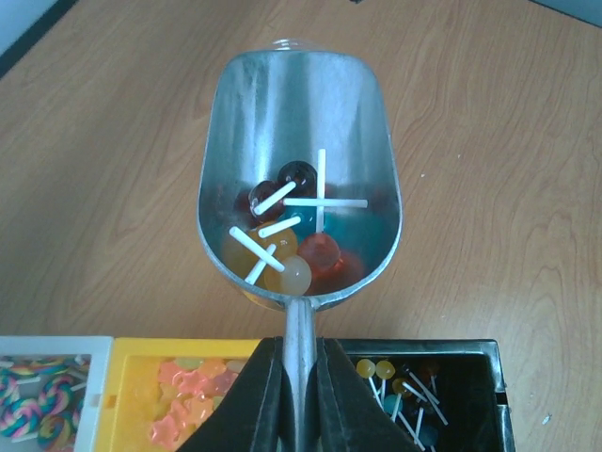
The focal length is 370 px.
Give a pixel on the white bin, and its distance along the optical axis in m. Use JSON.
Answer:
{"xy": [56, 345], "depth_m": 0.214}

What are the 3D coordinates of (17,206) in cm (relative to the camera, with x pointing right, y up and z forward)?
(-24.7, 1.9, 32.1)

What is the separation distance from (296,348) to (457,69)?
1.426 feet

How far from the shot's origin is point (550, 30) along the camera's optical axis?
0.448 m

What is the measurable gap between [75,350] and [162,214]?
14.3cm

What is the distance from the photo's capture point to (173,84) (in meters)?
0.378

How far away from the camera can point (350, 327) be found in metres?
0.308

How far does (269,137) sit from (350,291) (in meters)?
0.068

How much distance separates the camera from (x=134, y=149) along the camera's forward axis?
349 mm

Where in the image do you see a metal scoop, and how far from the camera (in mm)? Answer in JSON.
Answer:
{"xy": [282, 113], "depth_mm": 138}

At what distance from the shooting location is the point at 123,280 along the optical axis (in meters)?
0.307

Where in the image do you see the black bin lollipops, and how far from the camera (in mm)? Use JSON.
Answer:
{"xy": [400, 386], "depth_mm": 283}

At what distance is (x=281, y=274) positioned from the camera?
0.348 ft

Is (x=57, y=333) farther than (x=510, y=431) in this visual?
Yes

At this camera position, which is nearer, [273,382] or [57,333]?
[273,382]

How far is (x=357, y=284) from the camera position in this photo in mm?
95

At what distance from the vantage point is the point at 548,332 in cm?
31.9

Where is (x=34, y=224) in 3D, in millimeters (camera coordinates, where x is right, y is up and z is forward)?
(-229, 3, 317)

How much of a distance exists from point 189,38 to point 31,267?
0.918 ft

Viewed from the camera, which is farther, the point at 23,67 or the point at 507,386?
the point at 23,67
